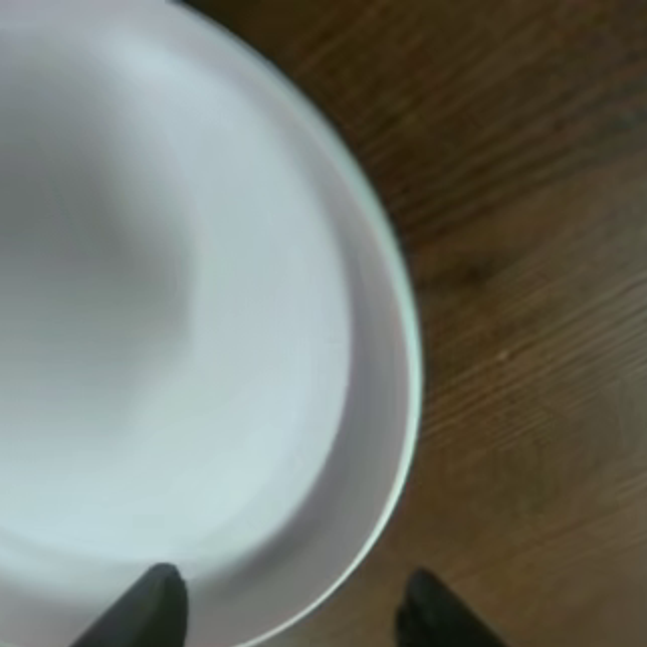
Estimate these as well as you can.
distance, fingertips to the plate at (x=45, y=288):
0.131 metres.
